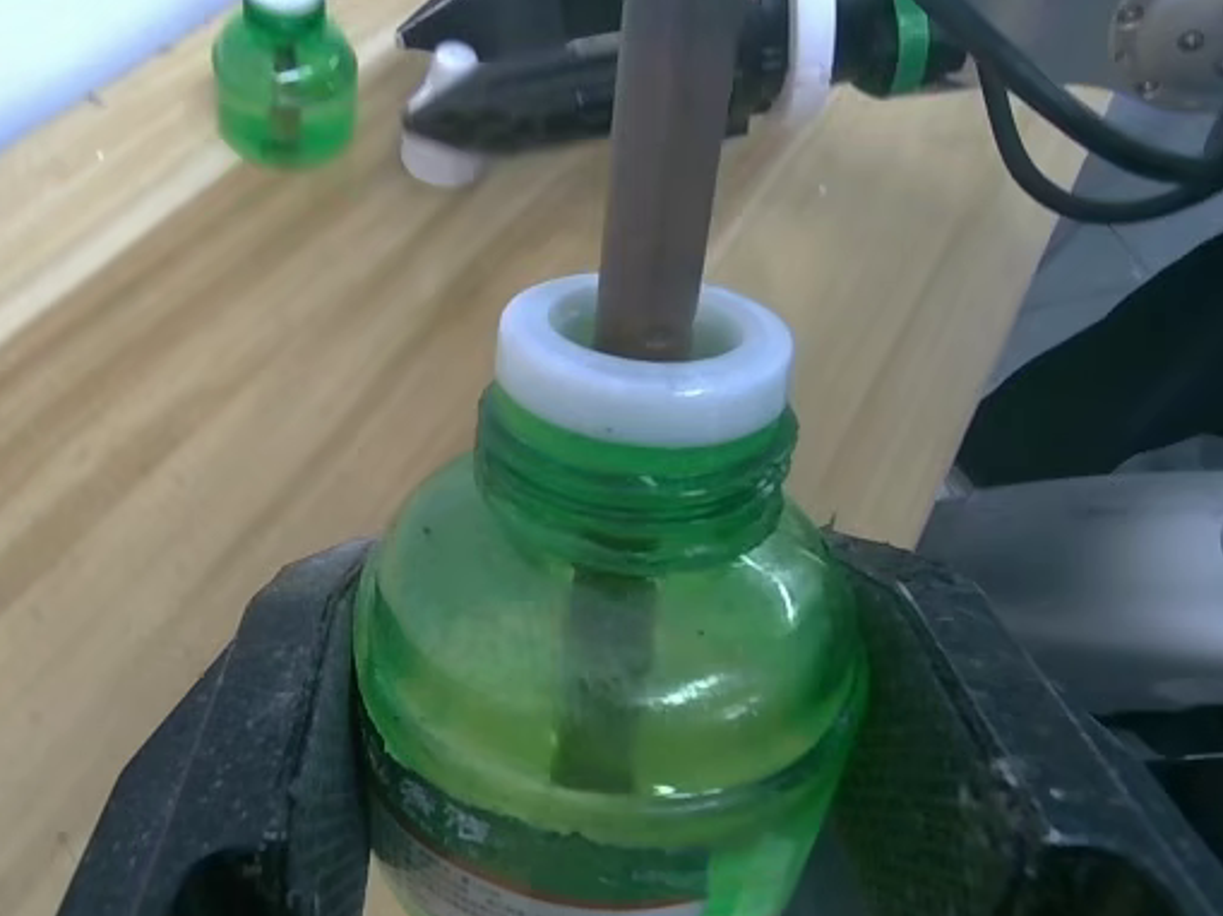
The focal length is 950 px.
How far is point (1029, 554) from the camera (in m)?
0.382
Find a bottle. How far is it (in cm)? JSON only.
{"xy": [616, 510], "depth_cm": 6.7}
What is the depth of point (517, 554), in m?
0.071
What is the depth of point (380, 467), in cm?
26.2
